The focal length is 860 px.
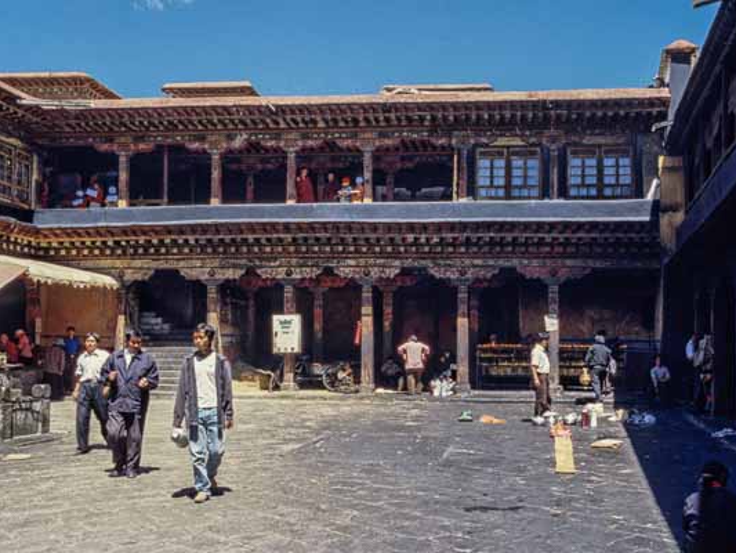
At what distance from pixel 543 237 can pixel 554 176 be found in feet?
5.87

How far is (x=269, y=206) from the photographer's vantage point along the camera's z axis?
2198 cm

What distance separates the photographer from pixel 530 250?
2091 centimetres

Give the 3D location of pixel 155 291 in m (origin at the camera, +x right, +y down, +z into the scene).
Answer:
(-5.98, 0.41, 24.09)

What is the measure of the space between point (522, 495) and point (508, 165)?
14519mm

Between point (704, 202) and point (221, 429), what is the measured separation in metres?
8.05

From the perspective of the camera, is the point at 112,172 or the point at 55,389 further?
the point at 112,172

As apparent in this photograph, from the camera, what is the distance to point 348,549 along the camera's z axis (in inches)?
244

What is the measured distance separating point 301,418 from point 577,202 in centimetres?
925

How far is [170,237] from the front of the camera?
21387 millimetres

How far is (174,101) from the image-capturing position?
2151 cm

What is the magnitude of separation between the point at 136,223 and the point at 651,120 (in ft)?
42.9

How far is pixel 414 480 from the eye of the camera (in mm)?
9063

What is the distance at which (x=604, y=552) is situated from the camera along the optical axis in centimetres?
618

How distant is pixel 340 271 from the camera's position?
21.5m

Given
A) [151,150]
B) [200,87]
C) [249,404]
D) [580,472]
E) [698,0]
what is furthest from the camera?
[200,87]

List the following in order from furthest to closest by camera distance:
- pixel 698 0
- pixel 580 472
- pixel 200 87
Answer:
1. pixel 200 87
2. pixel 698 0
3. pixel 580 472

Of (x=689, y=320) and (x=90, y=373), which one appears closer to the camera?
(x=90, y=373)

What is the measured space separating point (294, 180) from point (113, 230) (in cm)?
472

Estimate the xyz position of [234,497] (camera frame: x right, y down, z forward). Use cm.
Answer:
(-127, 208, 810)

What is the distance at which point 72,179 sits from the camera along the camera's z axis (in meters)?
23.5

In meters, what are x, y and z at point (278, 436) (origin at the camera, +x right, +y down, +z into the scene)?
(-1.37, 2.44, 13.12)

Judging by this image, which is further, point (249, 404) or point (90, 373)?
point (249, 404)
